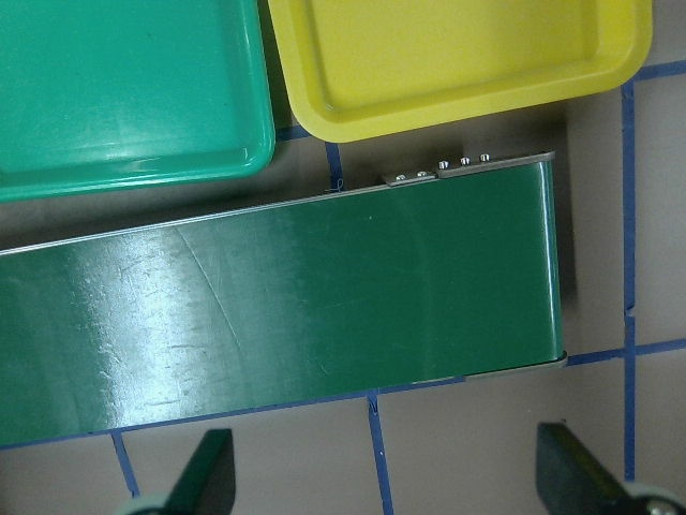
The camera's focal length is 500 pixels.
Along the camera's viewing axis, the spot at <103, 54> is 37.7cm out.
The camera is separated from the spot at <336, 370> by 37.3cm.
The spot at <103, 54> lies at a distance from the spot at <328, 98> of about 17.3cm.
